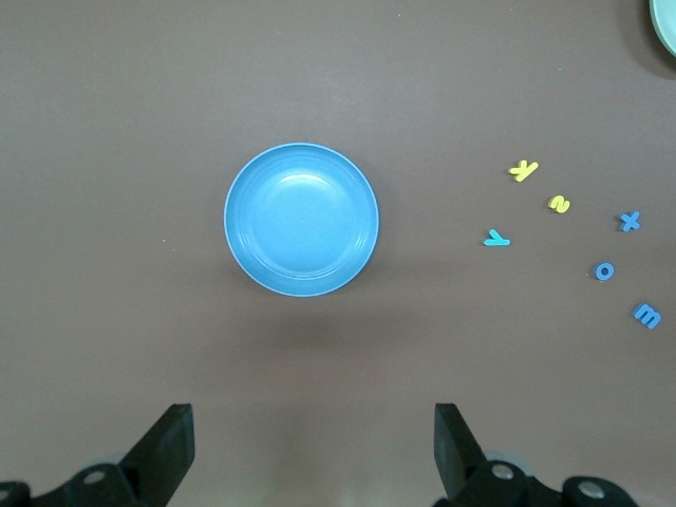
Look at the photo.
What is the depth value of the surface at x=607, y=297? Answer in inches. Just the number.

22.8

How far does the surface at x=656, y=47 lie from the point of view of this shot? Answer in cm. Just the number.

51.1

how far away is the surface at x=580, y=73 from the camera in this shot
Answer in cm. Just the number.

51.5

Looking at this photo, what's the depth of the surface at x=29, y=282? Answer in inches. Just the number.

21.8

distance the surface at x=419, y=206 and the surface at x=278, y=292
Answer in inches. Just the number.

8.6

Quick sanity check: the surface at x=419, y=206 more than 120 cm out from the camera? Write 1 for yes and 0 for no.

0

